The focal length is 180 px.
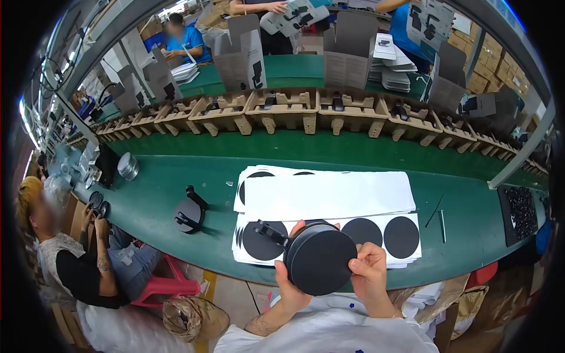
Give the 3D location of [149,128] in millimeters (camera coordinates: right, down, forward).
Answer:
(-695, -242, 681)

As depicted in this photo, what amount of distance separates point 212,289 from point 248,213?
100.8 centimetres

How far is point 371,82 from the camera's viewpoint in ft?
2.501

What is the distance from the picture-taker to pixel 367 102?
1.728 feet

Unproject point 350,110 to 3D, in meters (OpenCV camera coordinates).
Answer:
(0.181, -0.193, 0.483)

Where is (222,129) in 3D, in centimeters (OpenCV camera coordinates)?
(-24.6, -17.7, 62.9)

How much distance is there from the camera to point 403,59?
58.3cm

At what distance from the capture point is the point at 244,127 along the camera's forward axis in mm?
567

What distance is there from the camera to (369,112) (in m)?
0.473

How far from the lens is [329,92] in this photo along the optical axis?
54.8 centimetres

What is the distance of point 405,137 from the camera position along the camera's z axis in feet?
1.789

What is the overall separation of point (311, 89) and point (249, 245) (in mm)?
498

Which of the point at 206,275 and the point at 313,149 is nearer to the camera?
the point at 313,149

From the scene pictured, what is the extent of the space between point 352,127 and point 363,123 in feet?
0.138

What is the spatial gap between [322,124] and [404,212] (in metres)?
0.365

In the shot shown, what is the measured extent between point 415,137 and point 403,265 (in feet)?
1.479

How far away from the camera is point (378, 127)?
1.678ft

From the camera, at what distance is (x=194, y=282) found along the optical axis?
3.207ft

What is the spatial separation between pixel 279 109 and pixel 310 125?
109mm
